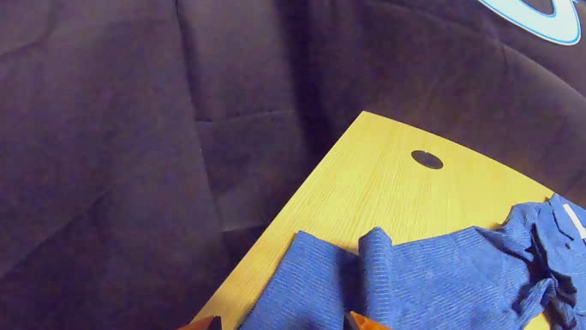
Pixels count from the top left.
Is distance camera to the tabletop at 427,159 smaller than 70 cm? Reply YES or NO.
YES
Find which of the outstretched sleeve at 418,288 and the surface at 474,117 lies farther from the camera.
Ranking the outstretched sleeve at 418,288 and the surface at 474,117 by depth, the farther comes out as the surface at 474,117.
Which is closer to the camera if you compare the surface at 158,63 and the surface at 217,90?
Comparing the surface at 158,63 and the surface at 217,90, the smaller distance from the camera belongs to the surface at 158,63.
what depth is the surface at 334,319 at
The scene depth at the surface at 334,319 is 17.5 cm.
Check if the surface at 416,183 is closer to camera than the surface at 355,146. Reply YES or NO.
YES
